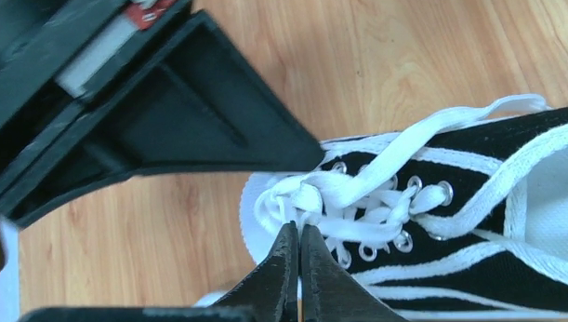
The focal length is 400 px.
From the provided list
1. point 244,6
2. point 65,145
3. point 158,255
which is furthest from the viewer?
point 158,255

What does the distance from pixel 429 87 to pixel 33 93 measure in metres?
0.18

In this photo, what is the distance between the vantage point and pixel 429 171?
144 mm

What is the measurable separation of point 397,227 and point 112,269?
32.3 cm

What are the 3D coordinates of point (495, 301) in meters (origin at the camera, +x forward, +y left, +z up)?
(0.136, -0.075, -0.050)

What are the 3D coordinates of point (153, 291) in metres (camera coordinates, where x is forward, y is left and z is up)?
(0.343, 0.111, -0.112)

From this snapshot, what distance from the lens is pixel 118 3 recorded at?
0.414ft

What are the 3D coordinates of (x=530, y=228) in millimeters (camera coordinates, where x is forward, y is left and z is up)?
(145, -93, -25)

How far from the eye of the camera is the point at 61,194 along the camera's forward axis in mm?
147

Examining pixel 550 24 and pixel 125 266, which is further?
pixel 125 266

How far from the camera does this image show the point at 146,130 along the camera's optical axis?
0.16m

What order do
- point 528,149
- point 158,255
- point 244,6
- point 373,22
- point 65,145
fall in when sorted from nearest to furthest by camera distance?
point 528,149, point 65,145, point 373,22, point 244,6, point 158,255

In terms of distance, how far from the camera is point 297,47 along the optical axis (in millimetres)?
281

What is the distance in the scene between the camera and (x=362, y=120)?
0.791ft

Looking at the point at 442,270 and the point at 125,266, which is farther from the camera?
the point at 125,266

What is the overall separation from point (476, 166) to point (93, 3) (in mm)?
128

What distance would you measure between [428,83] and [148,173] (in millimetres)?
152

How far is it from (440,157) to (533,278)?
4.9 cm

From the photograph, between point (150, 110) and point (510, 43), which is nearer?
point (150, 110)

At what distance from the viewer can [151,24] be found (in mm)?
132

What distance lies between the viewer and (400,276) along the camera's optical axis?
6.28 inches

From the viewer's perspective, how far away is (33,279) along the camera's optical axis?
0.49m

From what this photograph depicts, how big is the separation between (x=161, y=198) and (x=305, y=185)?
23.2 cm
